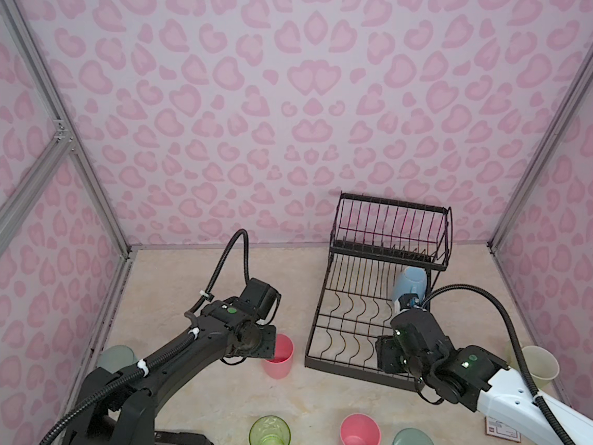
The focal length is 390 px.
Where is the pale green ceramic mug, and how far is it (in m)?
(543, 366), 0.872 m
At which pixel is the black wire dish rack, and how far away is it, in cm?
(388, 255), 87.0 cm
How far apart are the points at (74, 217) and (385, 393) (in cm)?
89.9
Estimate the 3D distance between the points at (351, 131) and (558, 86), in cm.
47.4
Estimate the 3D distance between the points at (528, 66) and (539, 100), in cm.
9.5
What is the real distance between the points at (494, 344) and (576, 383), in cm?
19.4
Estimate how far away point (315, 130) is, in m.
0.983
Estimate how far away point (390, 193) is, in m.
1.130
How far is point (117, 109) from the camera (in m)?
0.926
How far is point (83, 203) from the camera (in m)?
1.056
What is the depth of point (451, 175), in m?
1.081
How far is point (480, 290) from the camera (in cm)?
67.2
